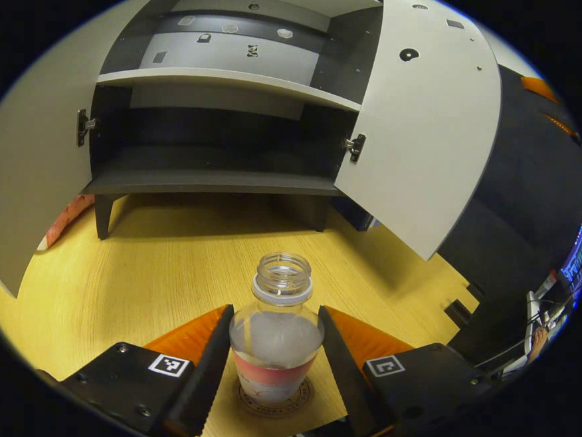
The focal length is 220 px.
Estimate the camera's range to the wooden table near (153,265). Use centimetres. Somewhere near 25.3 cm.
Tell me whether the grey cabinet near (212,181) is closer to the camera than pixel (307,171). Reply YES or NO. YES
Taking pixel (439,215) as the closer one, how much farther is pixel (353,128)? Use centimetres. Roughly 14.5 cm.
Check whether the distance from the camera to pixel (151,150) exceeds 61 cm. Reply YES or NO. NO
